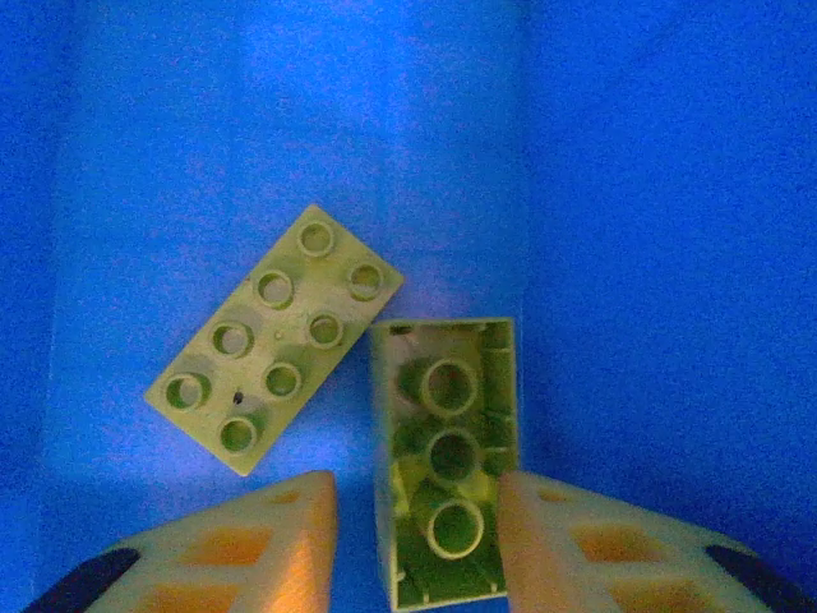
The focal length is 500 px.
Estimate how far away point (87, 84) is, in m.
0.125
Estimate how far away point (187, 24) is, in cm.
13.0
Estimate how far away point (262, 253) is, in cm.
13.0
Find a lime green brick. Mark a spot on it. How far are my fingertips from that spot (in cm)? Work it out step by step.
Where the fingertips would meet: pixel (417, 497), depth ≈ 9.3 cm
Lime green brick: pixel (248, 370), depth ≈ 11.9 cm
Ahead = object depth - fingertip depth = 11.9 - 9.3 = 2.6 cm
Right of the fingertips ≈ -4.0 cm
Down from the fingertips ≈ -2.0 cm
Straight-line distance = √(ahead² + right² + down²) = √(2.6² + (-4.0)² + (-2.0)²) = 5.2 cm
